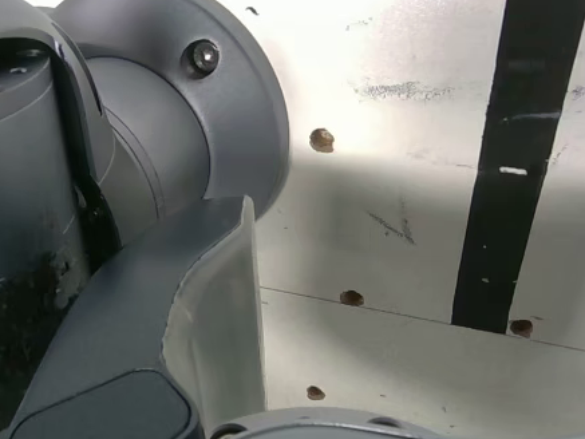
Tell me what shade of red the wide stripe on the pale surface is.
It's black, not red.
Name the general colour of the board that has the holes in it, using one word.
White
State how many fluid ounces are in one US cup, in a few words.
8 US fluid ounces.
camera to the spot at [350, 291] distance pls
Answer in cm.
22 cm
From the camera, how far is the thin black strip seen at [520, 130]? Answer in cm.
17 cm
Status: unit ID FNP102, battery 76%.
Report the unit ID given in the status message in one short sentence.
The unit ID is FNP102.
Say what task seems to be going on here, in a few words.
No clear task is visible.
